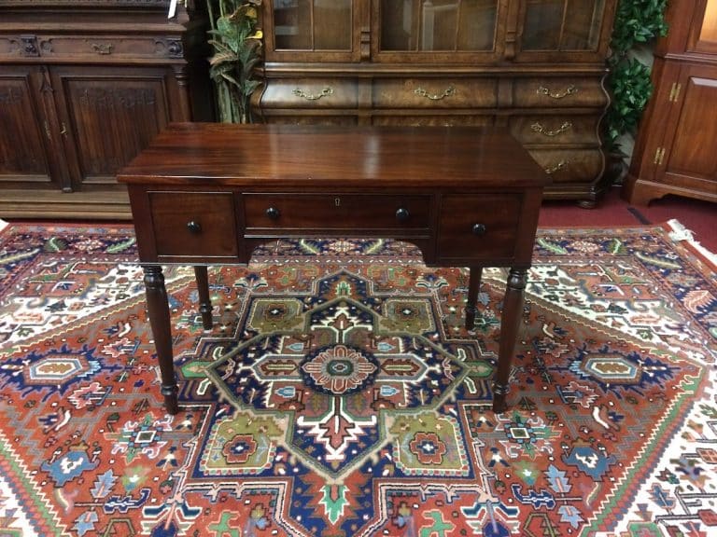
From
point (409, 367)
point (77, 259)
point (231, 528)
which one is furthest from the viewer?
point (77, 259)

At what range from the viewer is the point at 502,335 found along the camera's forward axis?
73.8 inches

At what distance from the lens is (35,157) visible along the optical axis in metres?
3.38

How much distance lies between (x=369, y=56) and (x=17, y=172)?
86.1 inches

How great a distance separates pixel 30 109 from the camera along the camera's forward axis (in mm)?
3256

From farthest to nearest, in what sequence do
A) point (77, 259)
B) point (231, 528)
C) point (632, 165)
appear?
point (632, 165), point (77, 259), point (231, 528)

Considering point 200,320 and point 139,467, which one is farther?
point 200,320

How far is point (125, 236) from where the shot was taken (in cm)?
326

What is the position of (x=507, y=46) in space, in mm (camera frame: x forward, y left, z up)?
(3293, -852, 1274)

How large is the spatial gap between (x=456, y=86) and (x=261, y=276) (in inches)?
63.1

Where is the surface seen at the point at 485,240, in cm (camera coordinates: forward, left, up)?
(173, -38, 9)

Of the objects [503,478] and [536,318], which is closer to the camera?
[503,478]

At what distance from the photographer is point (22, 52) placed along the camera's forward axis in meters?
3.10

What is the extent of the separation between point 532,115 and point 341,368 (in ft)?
6.85

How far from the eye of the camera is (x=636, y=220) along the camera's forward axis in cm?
352

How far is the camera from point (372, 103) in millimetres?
3324

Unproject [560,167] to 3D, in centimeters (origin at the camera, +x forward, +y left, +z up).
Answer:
(351, -123, 62)

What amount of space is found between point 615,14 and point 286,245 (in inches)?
91.9

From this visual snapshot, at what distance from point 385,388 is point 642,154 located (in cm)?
257

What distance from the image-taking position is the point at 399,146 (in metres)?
1.95

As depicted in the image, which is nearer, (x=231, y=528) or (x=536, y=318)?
(x=231, y=528)

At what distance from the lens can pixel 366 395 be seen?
2.06 meters

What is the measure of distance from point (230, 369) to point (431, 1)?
2.36 metres
